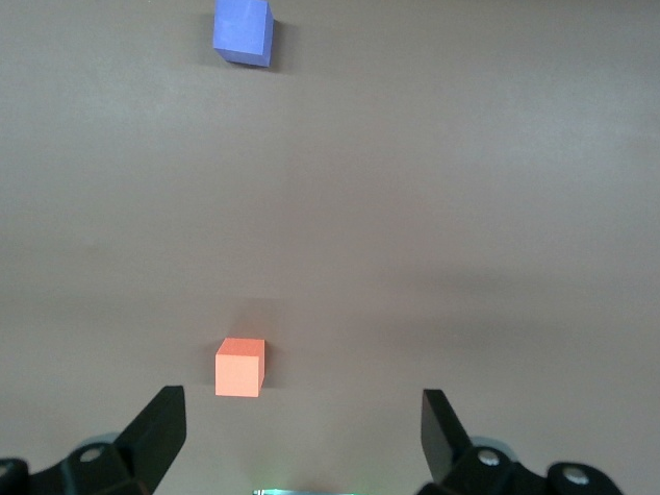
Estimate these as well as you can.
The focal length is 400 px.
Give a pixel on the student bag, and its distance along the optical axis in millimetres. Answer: Not visible
I want to know how far the purple block is from the camera. I need it in millimetres. Digits only. Answer: 482
At which pixel can you see the orange block, and how far away, in millimetres? Answer: [239, 367], 562 millimeters
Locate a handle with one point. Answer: Not in view
